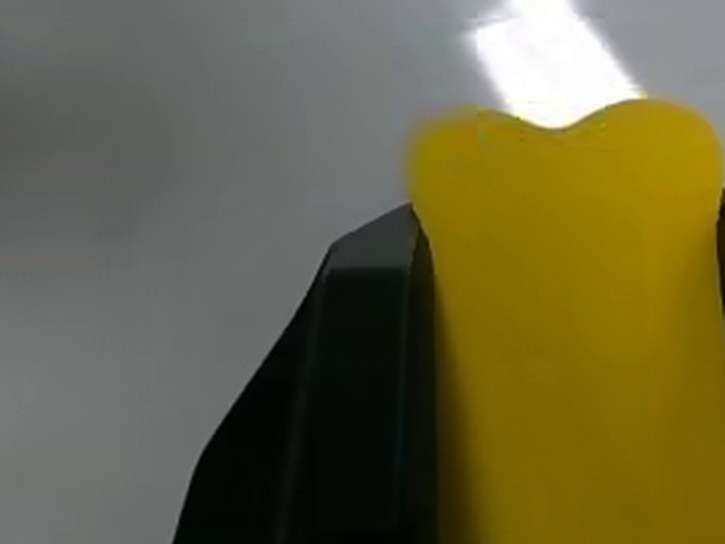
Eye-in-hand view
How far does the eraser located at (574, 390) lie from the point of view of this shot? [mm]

About 84 millimeters.

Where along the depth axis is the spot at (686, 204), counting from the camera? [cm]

About 9.3 centimeters.

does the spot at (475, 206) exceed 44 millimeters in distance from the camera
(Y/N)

Y.

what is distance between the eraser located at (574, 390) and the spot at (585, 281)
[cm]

About 1.1 centimeters.

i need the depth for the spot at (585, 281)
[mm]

About 90 millimeters.

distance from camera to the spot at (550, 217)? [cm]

About 9.4 centimeters.

